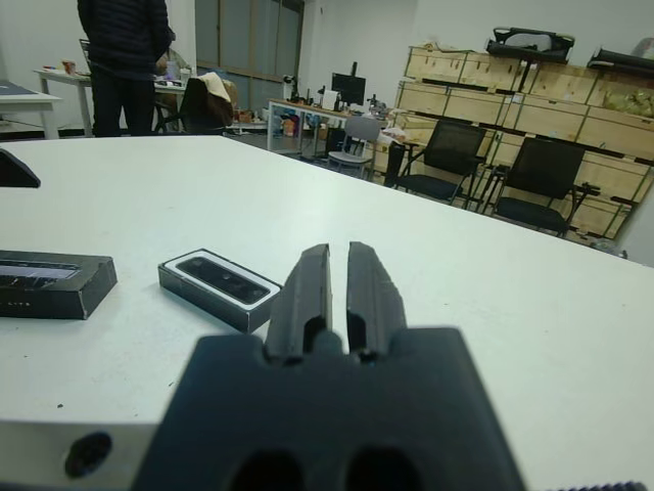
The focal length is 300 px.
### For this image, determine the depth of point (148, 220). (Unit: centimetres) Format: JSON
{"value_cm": 38.1}

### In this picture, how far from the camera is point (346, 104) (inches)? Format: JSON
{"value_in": 154.7}

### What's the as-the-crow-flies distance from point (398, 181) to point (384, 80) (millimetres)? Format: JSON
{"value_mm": 2025}

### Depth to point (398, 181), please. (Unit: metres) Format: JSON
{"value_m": 2.601}

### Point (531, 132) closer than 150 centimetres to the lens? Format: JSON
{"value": false}

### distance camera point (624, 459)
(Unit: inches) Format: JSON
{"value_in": 7.7}

